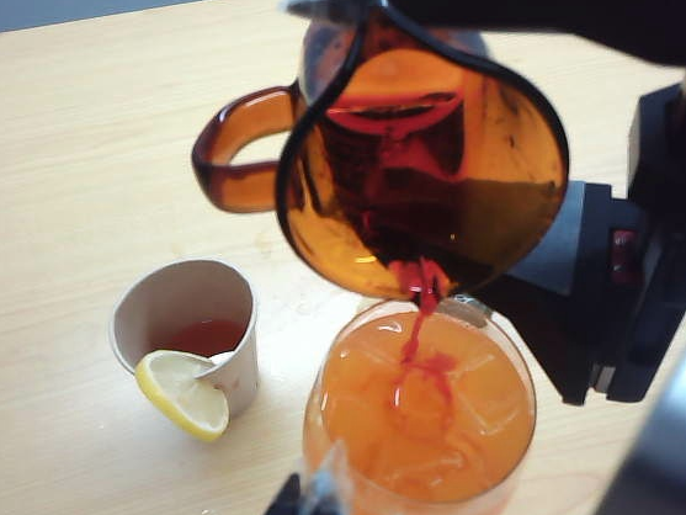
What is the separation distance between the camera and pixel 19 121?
52.0cm

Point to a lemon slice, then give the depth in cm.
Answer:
(185, 392), 26.9 cm

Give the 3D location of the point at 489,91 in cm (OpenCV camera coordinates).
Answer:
(2.7, -3.1, 10.5)

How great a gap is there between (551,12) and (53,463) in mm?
369

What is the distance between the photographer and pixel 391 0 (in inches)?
3.99

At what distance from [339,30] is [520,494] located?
1.008 feet

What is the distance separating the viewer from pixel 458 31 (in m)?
0.102

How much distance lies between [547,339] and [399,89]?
7.1 cm

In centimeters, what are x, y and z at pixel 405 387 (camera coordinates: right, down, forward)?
(1.9, 4.0, 16.9)

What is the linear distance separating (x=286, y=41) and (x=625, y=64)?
0.342 metres

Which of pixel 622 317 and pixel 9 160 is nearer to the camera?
pixel 622 317

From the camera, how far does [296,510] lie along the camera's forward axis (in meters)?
0.085

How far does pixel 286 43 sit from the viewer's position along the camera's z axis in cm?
58.3

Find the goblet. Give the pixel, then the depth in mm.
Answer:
[424,434], 160 mm

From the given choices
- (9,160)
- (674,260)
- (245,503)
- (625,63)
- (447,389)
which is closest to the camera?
(674,260)

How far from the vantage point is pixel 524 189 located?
11.6 centimetres

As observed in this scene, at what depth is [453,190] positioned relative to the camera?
0.406ft

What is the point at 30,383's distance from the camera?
0.375 meters

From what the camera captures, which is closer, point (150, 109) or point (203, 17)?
point (150, 109)
